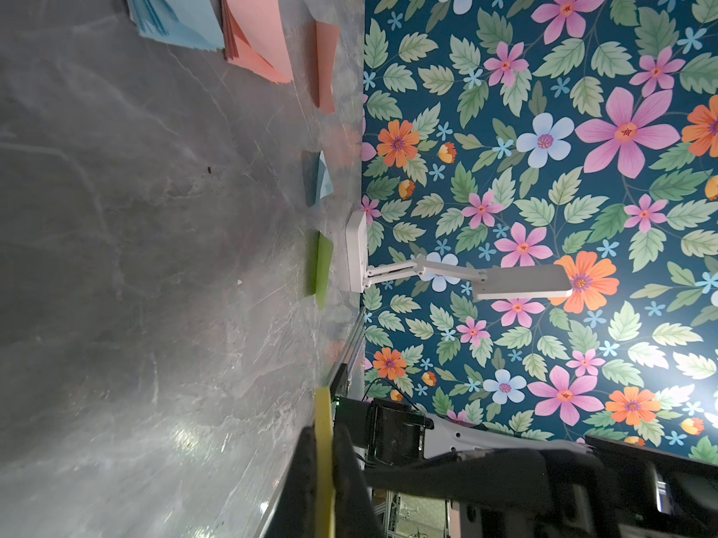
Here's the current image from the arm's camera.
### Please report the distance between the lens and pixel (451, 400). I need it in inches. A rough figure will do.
32 in

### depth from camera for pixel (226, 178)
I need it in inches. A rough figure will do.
8 in

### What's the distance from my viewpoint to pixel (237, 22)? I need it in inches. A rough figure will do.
7 in

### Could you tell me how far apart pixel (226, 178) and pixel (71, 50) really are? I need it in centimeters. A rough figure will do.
10 cm

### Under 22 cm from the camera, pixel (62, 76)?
yes

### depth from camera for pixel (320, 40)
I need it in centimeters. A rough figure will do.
33 cm

